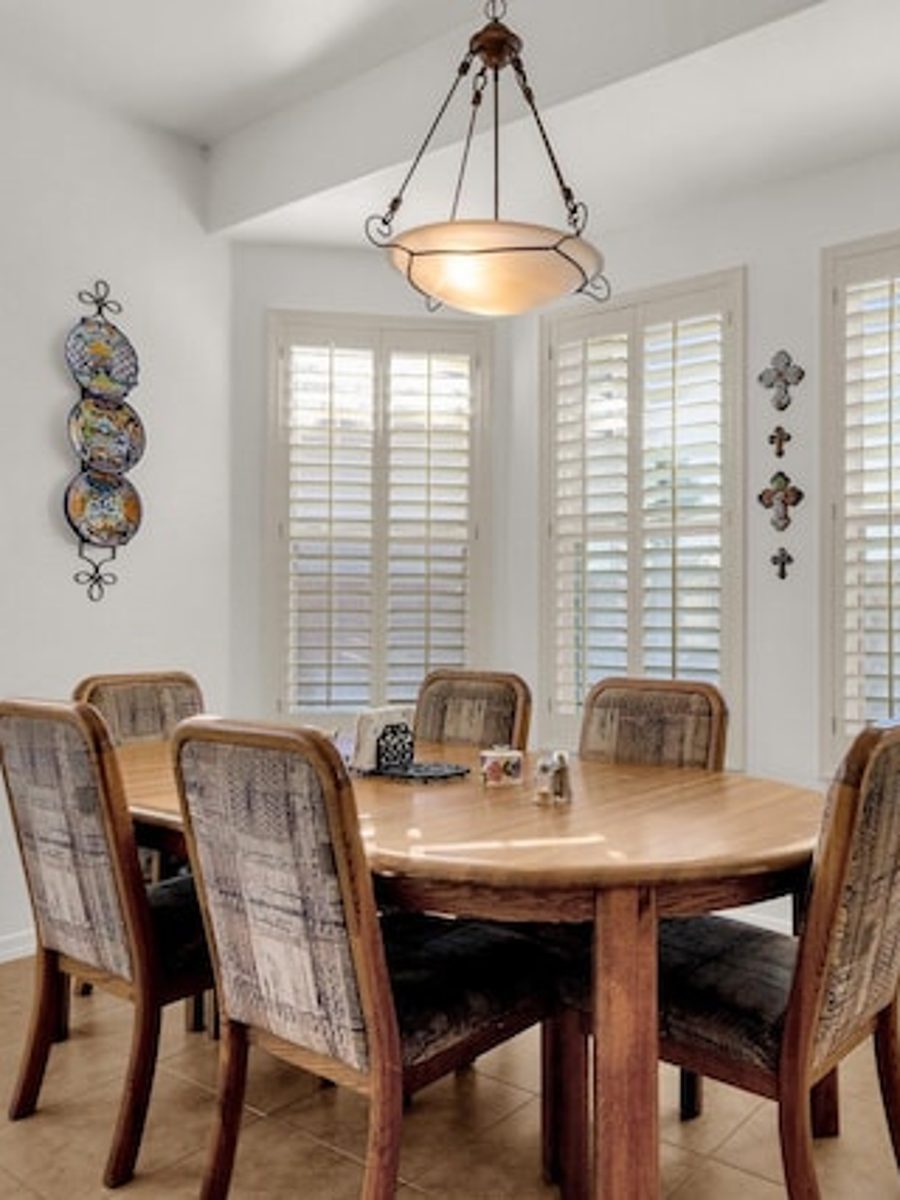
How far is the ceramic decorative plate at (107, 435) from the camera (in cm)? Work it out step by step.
Edge pixels: (68, 435), (146, 435)
Actual size ≈ 27.8 cm
Size in pixels = 146 - 68 = 78 px
Focal length ≈ 990 px
Distance from the camera = focal length * actual size / size in pixels = 990 * 27.8 / 78 = 352.8 cm
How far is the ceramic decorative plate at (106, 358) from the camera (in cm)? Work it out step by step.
Edge pixels: (101, 317), (102, 398)
Actual size ≈ 28.9 cm
Size in pixels = sqrt((102 - 101)^2 + (398 - 317)^2) = 81 px
Distance from the camera = focal length * actual size / size in pixels = 990 * 28.9 / 81 = 353.2 cm
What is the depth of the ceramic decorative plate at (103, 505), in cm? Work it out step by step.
Edge pixels: (63, 509), (142, 509)
Actual size ≈ 28.6 cm
Size in pixels = 142 - 63 = 79 px
Distance from the camera = focal length * actual size / size in pixels = 990 * 28.6 / 79 = 358.4 cm
